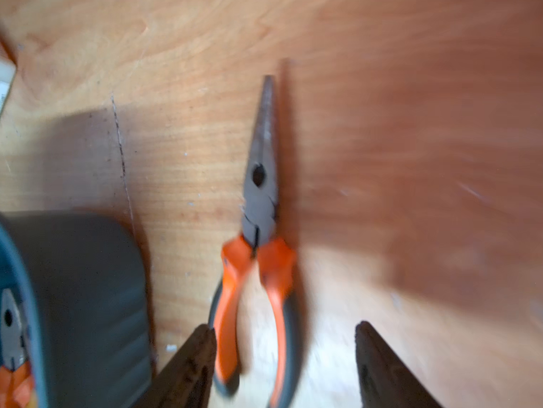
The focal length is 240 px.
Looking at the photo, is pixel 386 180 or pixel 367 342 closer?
pixel 367 342

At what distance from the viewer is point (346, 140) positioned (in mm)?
110

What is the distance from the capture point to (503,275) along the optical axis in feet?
0.295

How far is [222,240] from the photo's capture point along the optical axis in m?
0.146

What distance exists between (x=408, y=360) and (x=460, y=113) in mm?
103

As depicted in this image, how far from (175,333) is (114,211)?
9.5 cm

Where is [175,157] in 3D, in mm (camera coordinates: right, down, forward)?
(-61, -28, 156)

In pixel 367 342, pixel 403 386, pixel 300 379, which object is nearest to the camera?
pixel 403 386

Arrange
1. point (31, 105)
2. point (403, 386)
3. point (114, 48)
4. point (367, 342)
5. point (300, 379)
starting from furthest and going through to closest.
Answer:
point (31, 105) > point (114, 48) > point (300, 379) > point (367, 342) > point (403, 386)

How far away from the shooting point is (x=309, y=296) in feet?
0.412

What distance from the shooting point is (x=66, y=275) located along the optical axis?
0.126 metres

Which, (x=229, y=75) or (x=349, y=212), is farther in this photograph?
(x=229, y=75)

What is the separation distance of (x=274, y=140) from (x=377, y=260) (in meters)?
0.071

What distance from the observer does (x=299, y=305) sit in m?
0.128

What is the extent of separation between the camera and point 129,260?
15.9cm

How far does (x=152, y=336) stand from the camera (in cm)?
18.1

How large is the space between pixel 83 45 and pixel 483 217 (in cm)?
26.8

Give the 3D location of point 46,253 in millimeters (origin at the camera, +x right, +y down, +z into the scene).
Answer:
(-109, 23, 123)

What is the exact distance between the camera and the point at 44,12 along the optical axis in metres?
0.200

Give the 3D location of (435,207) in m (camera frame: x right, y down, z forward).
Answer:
(0.070, 0.001, 0.097)

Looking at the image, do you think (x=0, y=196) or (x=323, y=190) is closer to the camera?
(x=323, y=190)

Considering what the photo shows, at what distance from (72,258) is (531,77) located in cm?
21.6

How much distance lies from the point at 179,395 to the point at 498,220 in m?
0.124
